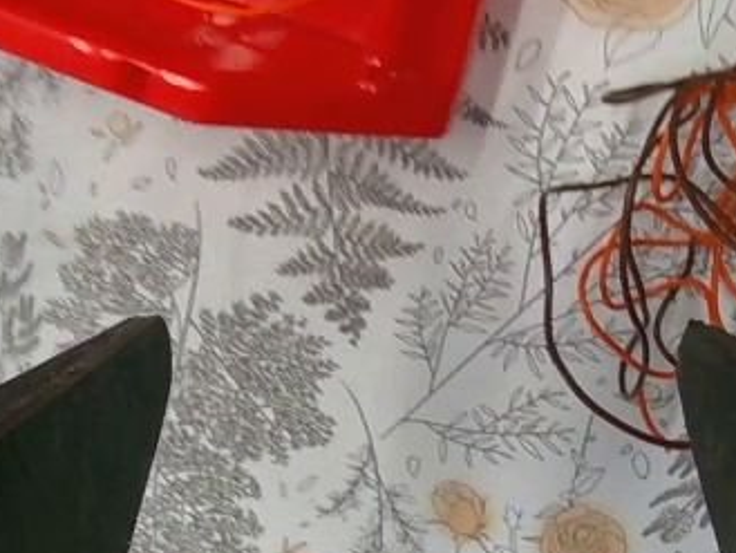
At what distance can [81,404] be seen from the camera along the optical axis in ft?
0.386

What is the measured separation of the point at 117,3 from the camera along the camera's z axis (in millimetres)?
211

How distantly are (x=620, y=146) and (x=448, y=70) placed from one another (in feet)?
0.180

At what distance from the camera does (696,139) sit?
217 mm

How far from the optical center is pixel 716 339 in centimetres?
13.1

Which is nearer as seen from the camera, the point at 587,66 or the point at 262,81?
the point at 262,81

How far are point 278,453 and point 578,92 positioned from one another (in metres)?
0.153

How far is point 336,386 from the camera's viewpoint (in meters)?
0.280

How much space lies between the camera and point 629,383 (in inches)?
9.74

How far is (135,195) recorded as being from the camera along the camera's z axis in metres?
0.283

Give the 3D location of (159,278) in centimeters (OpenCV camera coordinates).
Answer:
(-6.7, 0.0, 28.9)

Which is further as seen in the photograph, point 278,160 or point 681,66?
point 278,160

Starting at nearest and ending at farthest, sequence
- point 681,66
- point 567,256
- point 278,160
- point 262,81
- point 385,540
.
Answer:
point 262,81
point 681,66
point 567,256
point 278,160
point 385,540

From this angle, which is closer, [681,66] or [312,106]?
[312,106]

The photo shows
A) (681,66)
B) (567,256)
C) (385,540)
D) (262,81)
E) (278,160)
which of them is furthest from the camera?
(385,540)

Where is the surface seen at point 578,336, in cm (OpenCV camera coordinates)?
(6.0, 1.7, 24.8)

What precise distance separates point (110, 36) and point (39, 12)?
17 millimetres

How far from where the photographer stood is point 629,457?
255 mm

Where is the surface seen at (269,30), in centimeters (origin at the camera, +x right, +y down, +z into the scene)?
(-2.5, -6.3, 22.5)

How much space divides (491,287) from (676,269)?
52 mm

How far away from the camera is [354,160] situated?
254 millimetres

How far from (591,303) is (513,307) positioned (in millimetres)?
22

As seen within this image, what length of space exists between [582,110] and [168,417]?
17.4 cm
